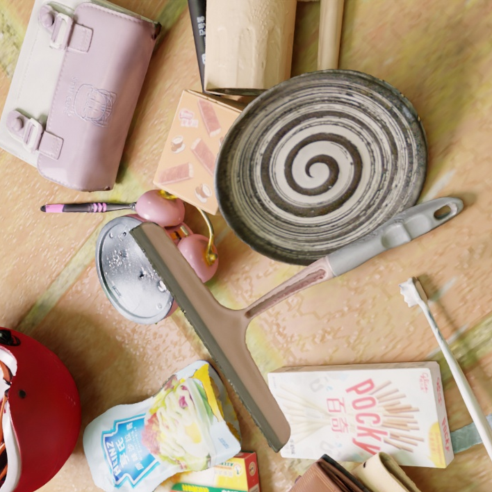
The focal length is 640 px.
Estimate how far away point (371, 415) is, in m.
0.570
